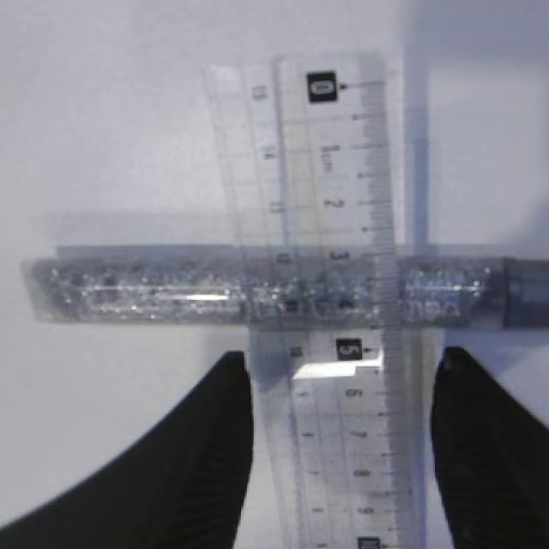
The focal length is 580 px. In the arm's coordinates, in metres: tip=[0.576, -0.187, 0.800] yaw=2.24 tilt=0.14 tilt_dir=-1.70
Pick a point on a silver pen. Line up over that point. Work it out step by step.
Silver pen: pixel (355, 290)
Where the gripper would land: (340, 362)
Error right in the image ≈ 0.003 m
Error up in the image ≈ 0.017 m
Image right, in the arm's axes = (cos(yaw), sin(yaw)) = (cos(2.24), sin(2.24)) = (-0.620, 0.784)
Image up, in the arm's axes = (-sin(yaw), cos(yaw)) = (-0.784, -0.620)
Move = error right · image right + error up · image up = 0.003 · (-0.620, 0.784) + 0.017 · (-0.784, -0.620) = (-0.015, -0.008) m
Target = tip + move = (0.576, -0.187) + (-0.015, -0.008) = (0.561, -0.195) m
Length of the move = √((-0.015)² + (-0.008)²) = 0.017 m
Already lined up (within 0.02 m)? 0.017 < 0.02, so yes
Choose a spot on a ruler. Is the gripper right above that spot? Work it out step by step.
Ruler: pixel (337, 207)
Where the gripper would land: (340, 362)
Error right in the image ≈ -0.001 m
Error up in the image ≈ 0.033 m
Image right, in the arm's axes = (cos(yaw), sin(yaw)) = (cos(2.24), sin(2.24)) = (-0.620, 0.784)
Image up, in the arm's axes = (-sin(yaw), cos(yaw)) = (-0.784, -0.620)
Move = error right · image right + error up · image up = -0.001 · (-0.620, 0.784) + 0.033 · (-0.784, -0.620) = (-0.025, -0.021) m
Target = tip + move = (0.576, -0.187) + (-0.025, -0.021) = (0.551, -0.208) m
Length of the move = √((-0.025)² + (-0.021)²) = 0.033 m
Lined up (within 0.02 m)? 0.033 ≥ 0.02, so no
